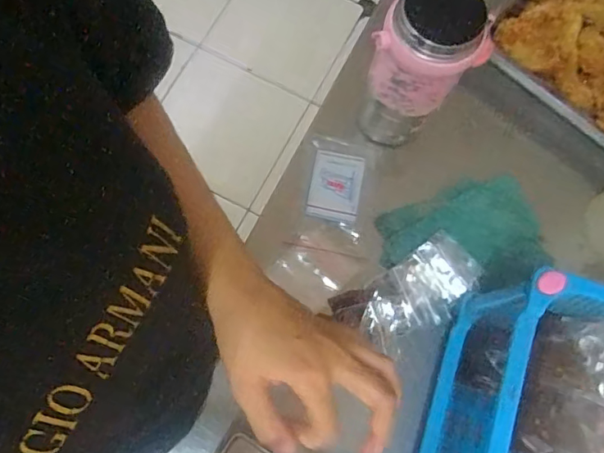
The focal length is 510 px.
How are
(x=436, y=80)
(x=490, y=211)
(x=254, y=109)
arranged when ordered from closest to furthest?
(x=436, y=80) < (x=490, y=211) < (x=254, y=109)

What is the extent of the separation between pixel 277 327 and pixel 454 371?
0.314 m

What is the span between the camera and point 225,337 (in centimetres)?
33.6

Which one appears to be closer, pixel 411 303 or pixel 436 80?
pixel 436 80

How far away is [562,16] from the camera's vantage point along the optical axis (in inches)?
26.53

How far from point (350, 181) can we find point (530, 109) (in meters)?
0.276

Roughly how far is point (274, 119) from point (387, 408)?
1.451 meters

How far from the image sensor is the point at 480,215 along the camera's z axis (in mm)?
638

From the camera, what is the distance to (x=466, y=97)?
0.748 metres

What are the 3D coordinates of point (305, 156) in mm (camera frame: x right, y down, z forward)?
(3, -86, 630)

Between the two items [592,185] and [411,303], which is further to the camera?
[592,185]

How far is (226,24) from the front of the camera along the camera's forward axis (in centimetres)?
173.6

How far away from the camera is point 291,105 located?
1.675 m

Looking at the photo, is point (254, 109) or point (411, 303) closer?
point (411, 303)

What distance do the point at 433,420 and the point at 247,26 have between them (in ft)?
4.860

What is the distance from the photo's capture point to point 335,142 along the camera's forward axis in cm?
63.6

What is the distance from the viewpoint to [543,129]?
2.330ft

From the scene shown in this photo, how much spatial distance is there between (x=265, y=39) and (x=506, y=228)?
127.6 cm

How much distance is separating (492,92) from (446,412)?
1.398 feet

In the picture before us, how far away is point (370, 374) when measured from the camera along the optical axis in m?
0.334

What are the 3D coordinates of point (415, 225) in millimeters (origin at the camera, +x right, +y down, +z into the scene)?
(136, -1, 636)

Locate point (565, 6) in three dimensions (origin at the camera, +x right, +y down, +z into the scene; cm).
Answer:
(34.5, -29.1, 71.5)

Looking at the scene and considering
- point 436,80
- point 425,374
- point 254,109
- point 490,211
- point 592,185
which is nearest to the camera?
point 436,80
